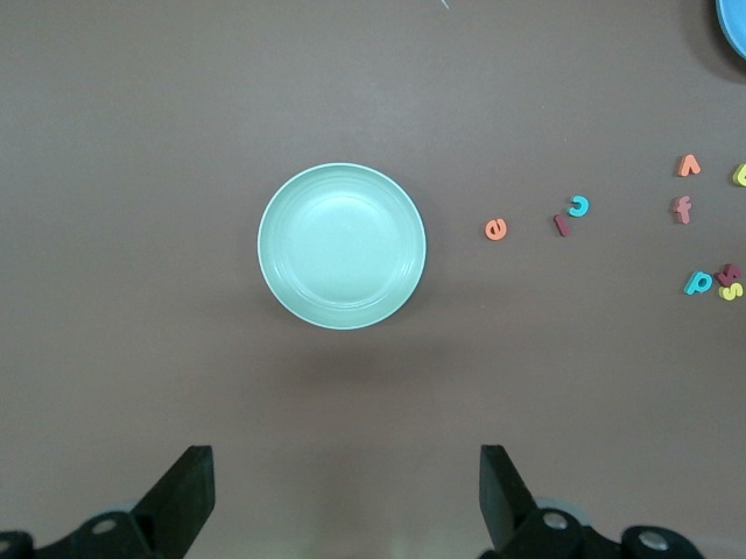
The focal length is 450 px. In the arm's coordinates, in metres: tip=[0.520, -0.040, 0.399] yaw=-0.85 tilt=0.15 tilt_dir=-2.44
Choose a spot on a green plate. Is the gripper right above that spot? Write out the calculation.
Green plate: pixel (340, 245)
Spot straight below the gripper: (368, 258)
Error right in the picture ~ -0.034 m
Error up in the picture ~ 0.018 m
Picture right, in the arm's axes = (cos(yaw), sin(yaw)) = (cos(-0.85), sin(-0.85)) = (0.660, -0.751)
Picture up, in the arm's axes = (-sin(yaw), cos(yaw)) = (0.751, 0.660)
Move = error right * picture right + error up * picture up = -0.034 * (0.660, -0.751) + 0.018 * (0.751, 0.660) = (-0.009, 0.037) m
New position = tip + move = (0.520, -0.040) + (-0.009, 0.037) = (0.511, -0.003) m
Distance to move = sqrt((-0.009)**2 + 0.037**2) = 0.038 m
Lined up (within 0.02 m)? 0.038 >= 0.02, so no
